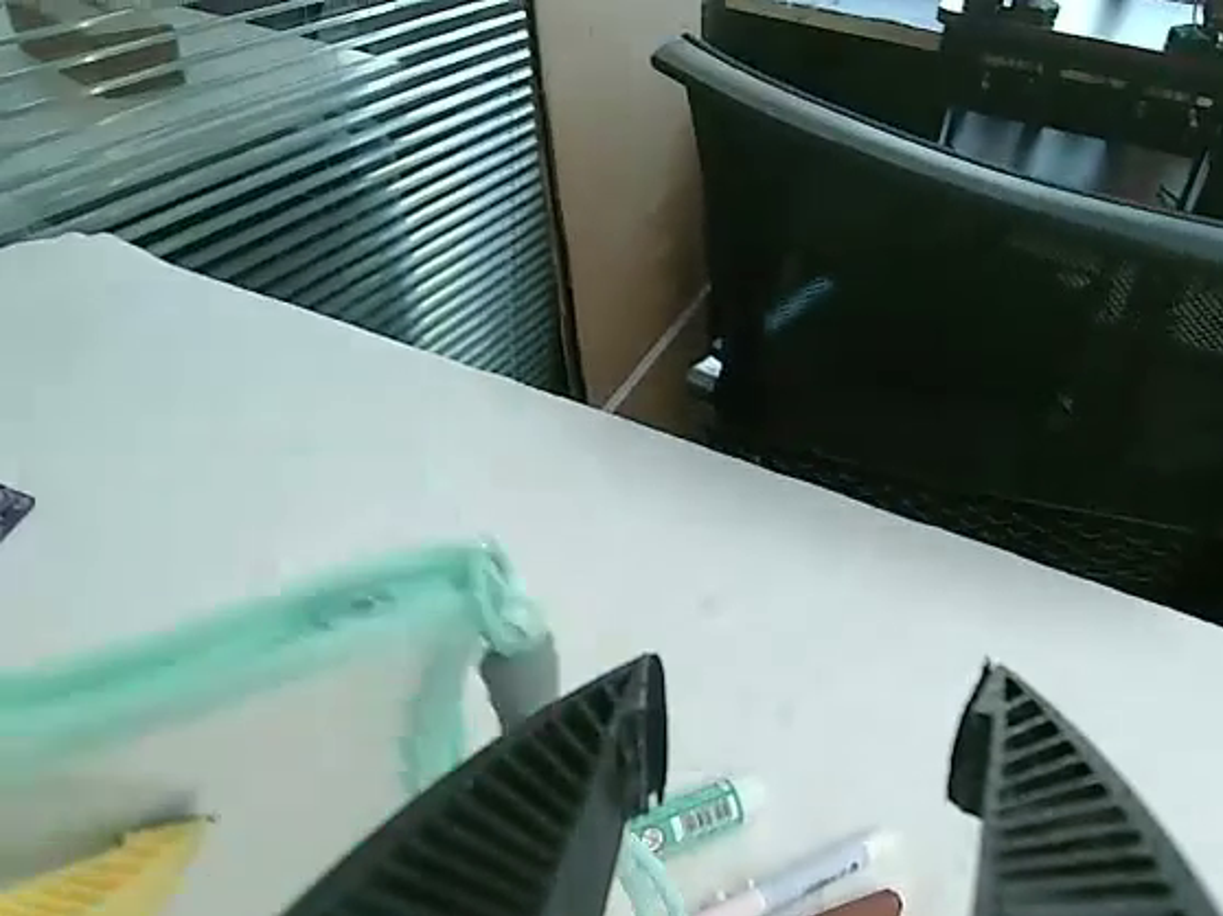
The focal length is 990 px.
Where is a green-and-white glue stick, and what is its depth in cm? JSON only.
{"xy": [713, 809], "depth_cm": 39.6}
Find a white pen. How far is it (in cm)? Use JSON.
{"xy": [825, 866], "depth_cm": 39.3}
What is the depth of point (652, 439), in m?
0.59
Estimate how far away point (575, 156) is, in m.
1.08
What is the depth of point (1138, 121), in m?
1.07
